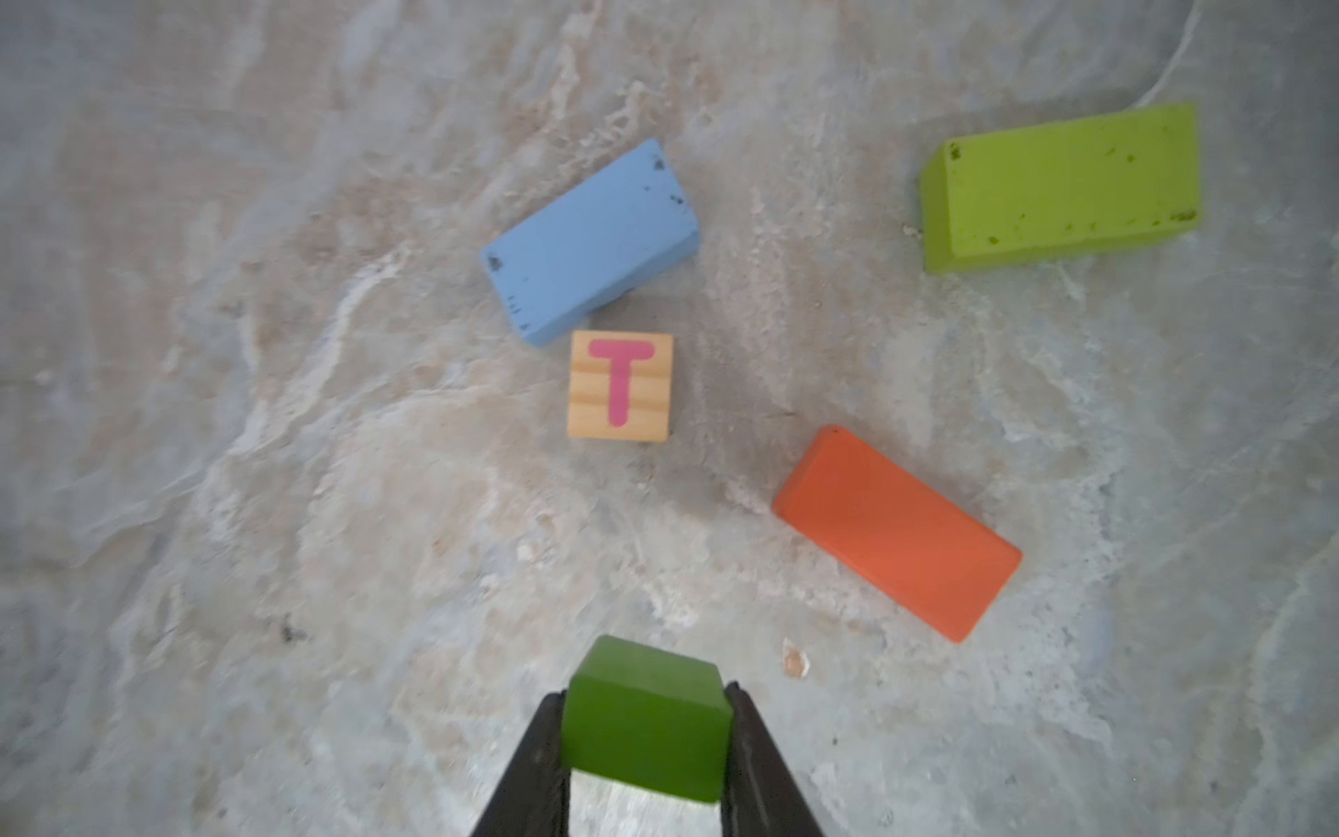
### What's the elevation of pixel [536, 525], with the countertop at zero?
Pixel [536, 525] is 0 millimetres above the countertop.

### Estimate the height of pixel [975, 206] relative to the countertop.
Pixel [975, 206] is 15 millimetres above the countertop.

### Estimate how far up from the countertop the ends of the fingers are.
To bring its tips level with the countertop, the hand must descend 60 millimetres.

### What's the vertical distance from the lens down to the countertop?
The camera is 152 millimetres above the countertop.

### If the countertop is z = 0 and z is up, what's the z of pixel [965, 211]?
Measured up from the countertop, pixel [965, 211] is at 15 millimetres.

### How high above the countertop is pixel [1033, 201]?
Pixel [1033, 201] is 15 millimetres above the countertop.

